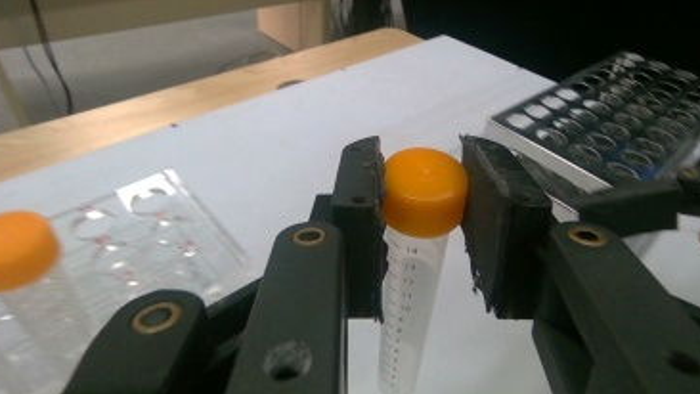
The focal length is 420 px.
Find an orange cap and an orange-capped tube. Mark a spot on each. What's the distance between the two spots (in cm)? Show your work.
Orange cap: pixel (16, 247), depth: about 11.3 cm
Orange-capped tube: pixel (425, 176), depth: about 9.9 cm
Offset in the image plane: about 11.2 cm
Depth offset = 11.3 - 9.9 = 1.4 cm
Total distance = sqrt(offset in the image plane^2 + depth offset^2) = sqrt(11.2^2 + 1.4^2) = 11.3 cm
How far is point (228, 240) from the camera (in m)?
0.184
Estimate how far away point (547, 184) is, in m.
0.271
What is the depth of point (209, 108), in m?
0.429
